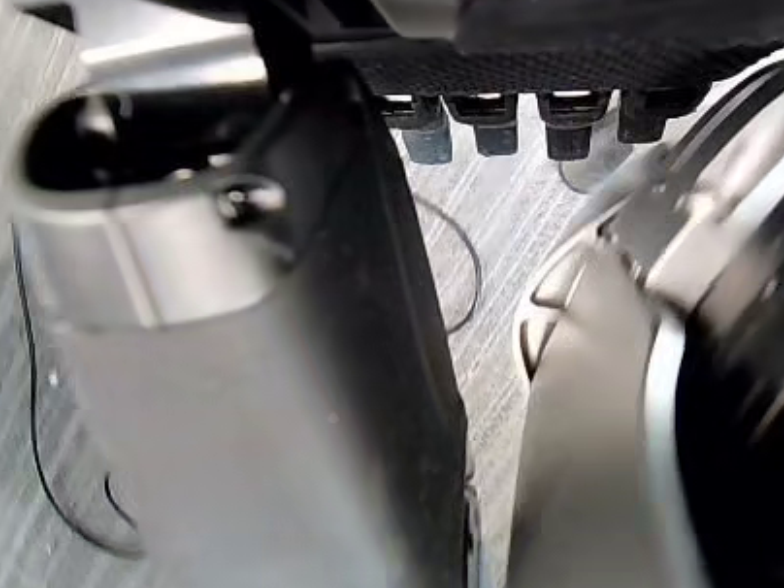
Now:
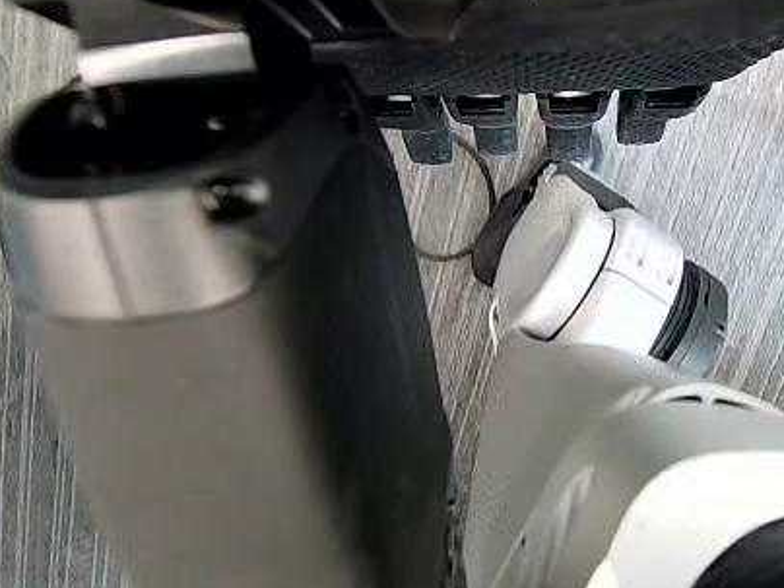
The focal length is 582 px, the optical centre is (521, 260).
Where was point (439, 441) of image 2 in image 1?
on the gripper
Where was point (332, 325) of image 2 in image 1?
on the gripper
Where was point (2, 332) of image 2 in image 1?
out of view
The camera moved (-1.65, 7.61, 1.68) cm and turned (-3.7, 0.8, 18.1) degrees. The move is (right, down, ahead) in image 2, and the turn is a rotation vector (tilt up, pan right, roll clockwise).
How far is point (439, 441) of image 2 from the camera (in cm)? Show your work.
Same point in image 1: it moves with the camera, so can't triangulate
Estimated depth ≈ 7.5 cm
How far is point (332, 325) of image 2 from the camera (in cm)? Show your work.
Same point in image 1: it moves with the camera, so can't triangulate
Estimated depth ≈ 5.2 cm
